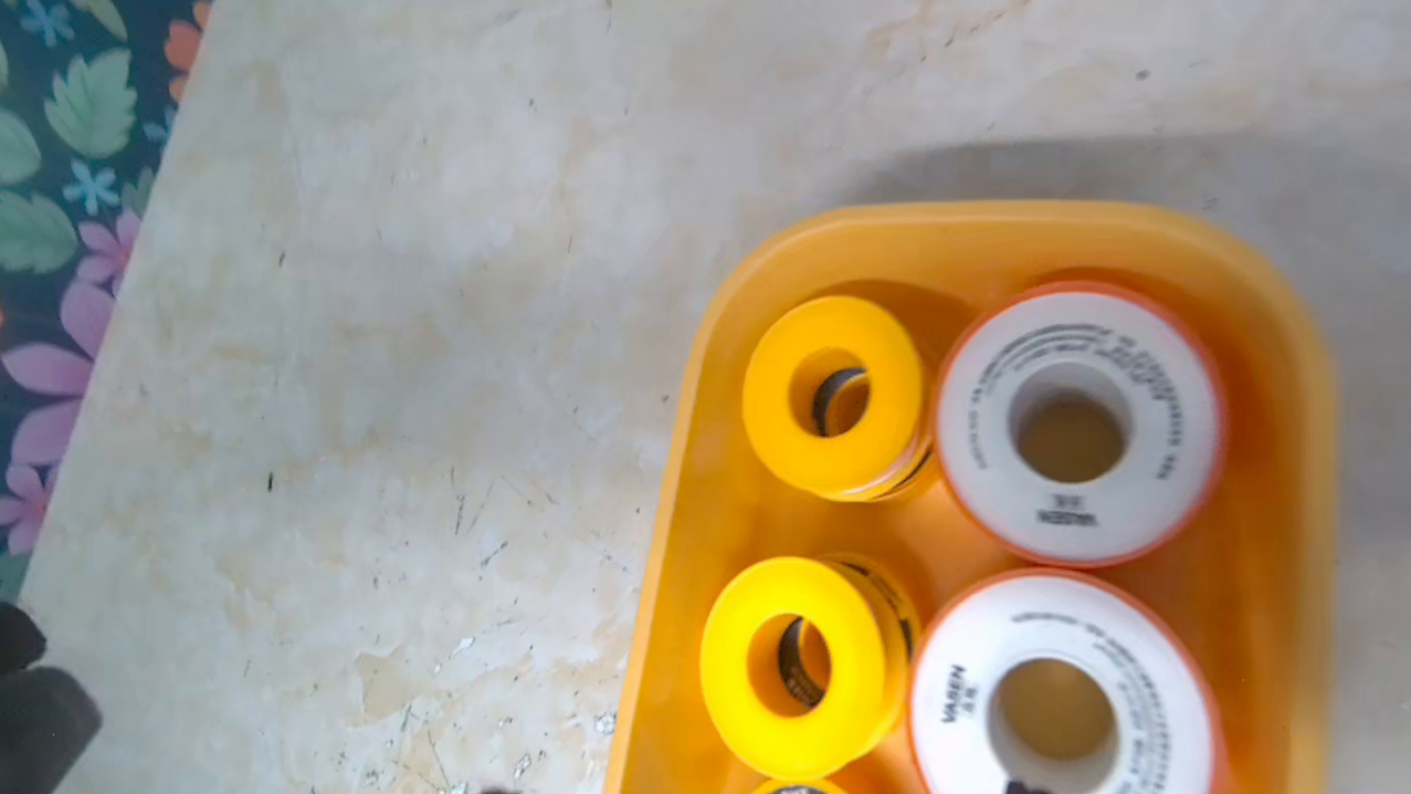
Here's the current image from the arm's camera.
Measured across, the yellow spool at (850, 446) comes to 5.5 cm.
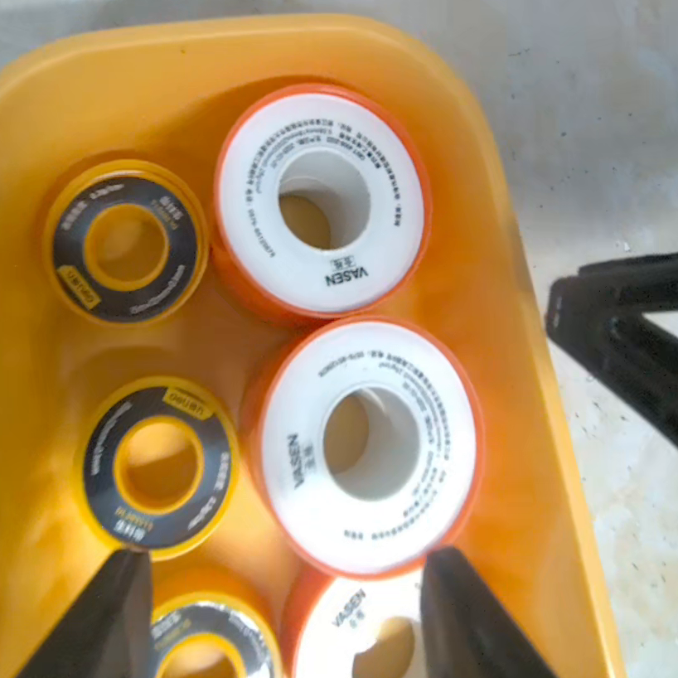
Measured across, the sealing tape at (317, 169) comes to 6.8 cm.
